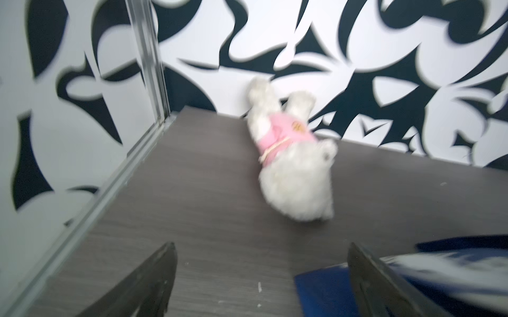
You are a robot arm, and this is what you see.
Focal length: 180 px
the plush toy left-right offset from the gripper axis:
right 6 cm
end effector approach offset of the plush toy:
17 cm
